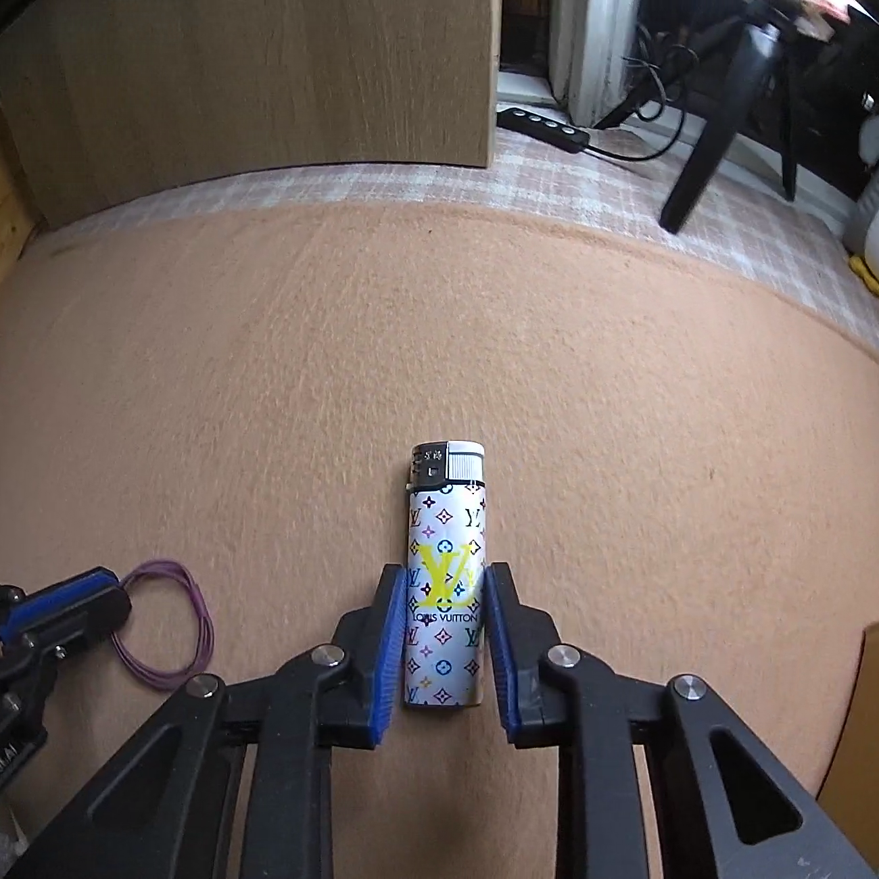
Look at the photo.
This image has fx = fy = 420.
If a banner gradually covered the image from the bottom up, which of the power strip or the white patterned lighter would be hidden first?
(A) the white patterned lighter (B) the power strip
A
Which direction should the power strip be pushed, away from the camera or toward the camera, so it ends up the same distance from the lens as the white patterned lighter?
(A) toward the camera (B) away from the camera
A
